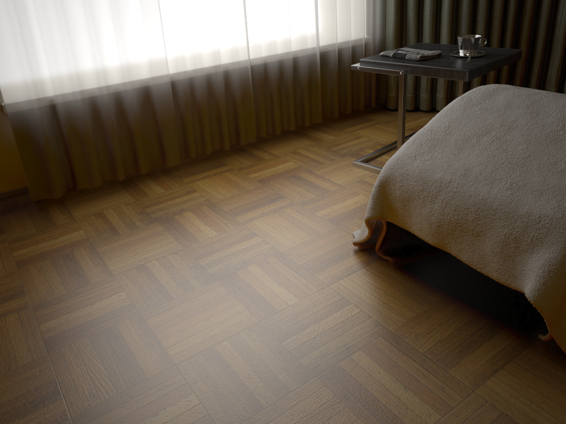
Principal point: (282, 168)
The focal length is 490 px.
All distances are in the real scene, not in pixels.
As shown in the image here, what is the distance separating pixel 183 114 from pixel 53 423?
158 centimetres

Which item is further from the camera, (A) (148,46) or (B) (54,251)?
(A) (148,46)

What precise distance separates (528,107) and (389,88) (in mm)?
1734

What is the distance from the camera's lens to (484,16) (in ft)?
9.33

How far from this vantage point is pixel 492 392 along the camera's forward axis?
112cm

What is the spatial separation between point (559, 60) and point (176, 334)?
274 cm

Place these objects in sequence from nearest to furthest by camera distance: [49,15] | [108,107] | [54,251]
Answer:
[54,251]
[49,15]
[108,107]

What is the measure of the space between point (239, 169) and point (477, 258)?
4.66 ft

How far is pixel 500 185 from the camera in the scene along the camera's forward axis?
49.0 inches

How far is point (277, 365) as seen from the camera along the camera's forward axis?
4.06 ft

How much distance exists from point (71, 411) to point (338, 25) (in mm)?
2378

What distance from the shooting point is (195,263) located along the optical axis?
1.69 meters

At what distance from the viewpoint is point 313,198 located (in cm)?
210

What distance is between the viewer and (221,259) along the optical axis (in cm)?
170

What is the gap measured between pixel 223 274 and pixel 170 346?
0.34 metres

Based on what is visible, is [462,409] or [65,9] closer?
[462,409]

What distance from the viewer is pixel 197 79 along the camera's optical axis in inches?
95.1

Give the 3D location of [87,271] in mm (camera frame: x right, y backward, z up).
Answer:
(-676, -1689, -359)

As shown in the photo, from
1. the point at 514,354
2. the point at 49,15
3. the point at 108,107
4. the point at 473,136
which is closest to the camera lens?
the point at 514,354

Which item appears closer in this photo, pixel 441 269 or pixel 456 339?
pixel 456 339

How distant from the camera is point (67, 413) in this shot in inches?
45.0

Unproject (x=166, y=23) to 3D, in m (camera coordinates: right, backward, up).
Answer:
(-0.55, -2.29, 0.68)

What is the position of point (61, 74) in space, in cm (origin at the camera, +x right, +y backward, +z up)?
(-93, -206, 40)
